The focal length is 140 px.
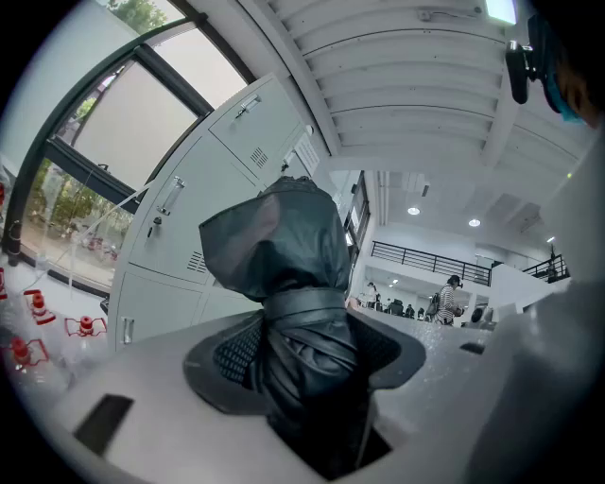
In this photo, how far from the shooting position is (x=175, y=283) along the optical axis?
0.356 m

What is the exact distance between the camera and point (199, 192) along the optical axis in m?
0.374

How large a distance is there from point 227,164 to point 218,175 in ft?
0.161

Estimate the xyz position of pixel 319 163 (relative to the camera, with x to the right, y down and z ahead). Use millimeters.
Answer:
(110, -510, 861)

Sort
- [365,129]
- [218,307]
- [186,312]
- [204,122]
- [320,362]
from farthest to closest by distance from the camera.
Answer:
[365,129]
[218,307]
[186,312]
[204,122]
[320,362]

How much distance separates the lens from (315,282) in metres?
0.092

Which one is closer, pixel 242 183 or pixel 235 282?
pixel 235 282

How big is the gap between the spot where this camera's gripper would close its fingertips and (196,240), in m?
0.459

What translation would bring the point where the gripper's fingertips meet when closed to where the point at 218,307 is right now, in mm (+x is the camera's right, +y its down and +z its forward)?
(-353, 221, 394)

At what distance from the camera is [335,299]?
9.4 cm

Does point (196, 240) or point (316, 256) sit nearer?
point (316, 256)

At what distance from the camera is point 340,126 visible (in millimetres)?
1460

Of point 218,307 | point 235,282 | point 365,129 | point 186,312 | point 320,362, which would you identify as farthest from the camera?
point 365,129

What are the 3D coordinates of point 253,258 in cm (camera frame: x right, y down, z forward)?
(-3.3, 1.2, 9.1)

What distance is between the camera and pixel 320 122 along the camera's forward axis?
1.375 metres

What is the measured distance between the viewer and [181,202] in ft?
1.097

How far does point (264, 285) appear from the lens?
9.3 cm

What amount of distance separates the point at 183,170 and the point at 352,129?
1.861m

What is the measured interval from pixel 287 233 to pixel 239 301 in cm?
63.1

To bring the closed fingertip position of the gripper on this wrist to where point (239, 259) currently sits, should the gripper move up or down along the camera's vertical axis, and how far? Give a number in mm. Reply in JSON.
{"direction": "up", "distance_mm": 40}

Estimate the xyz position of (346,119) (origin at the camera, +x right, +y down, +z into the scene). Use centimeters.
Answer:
(50.8, -143.0, 134.1)

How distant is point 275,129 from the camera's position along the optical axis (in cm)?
53.3

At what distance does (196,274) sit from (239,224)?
1.528 ft

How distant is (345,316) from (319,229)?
0.221ft

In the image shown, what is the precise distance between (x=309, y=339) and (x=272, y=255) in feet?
0.189

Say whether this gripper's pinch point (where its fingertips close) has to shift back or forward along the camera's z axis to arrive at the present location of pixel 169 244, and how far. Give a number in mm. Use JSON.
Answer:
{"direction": "forward", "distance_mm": 220}

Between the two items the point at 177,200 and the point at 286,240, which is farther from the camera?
the point at 177,200
